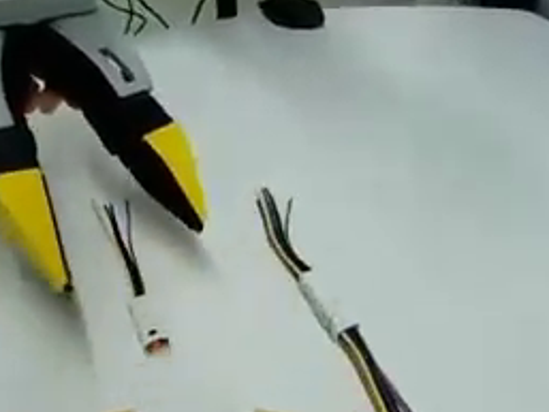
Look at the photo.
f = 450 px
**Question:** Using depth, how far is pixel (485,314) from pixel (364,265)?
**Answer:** That's roughly 6.6 cm.

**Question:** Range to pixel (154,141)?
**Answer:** Estimated at 18.8 cm.

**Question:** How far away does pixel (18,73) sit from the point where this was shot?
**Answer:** Pixel (18,73) sits about 19.3 cm away.

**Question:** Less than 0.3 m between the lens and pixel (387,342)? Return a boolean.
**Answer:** true

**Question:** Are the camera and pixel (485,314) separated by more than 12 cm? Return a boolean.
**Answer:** true

